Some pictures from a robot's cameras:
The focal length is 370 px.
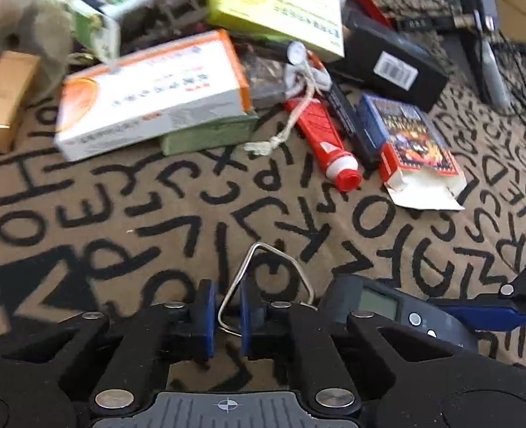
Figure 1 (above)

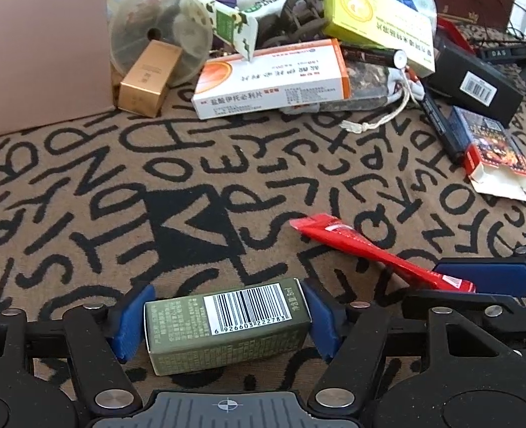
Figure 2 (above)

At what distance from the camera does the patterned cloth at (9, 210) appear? 18.3 centimeters
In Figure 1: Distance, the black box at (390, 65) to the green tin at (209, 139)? 18.2 centimeters
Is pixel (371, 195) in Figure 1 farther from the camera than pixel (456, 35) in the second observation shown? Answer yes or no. no
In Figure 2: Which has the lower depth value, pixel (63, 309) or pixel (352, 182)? pixel (63, 309)
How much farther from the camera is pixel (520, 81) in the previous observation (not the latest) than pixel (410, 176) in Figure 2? 30.2 centimeters
